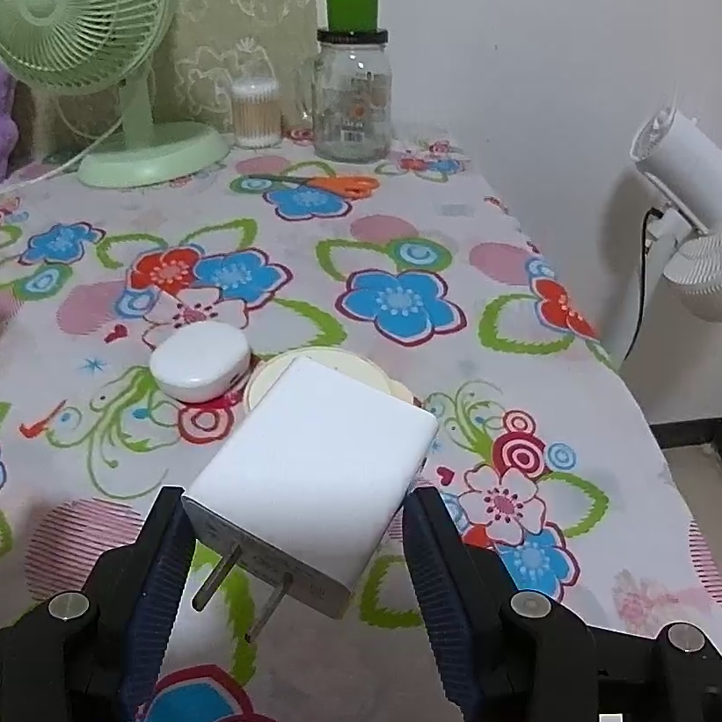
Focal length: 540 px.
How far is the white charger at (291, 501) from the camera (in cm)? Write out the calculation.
Real size ≈ 3.8 cm
Edge pixels: (212, 459), (378, 547)
Apparent size = √((378 - 212)² + (547 - 459)²) = 188 px
Distance from the camera = focal length · real size / apparent size = 540 · 3.8 / 188 = 10.9 cm
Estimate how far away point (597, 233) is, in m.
0.74
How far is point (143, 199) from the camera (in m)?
0.49
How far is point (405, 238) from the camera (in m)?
0.41
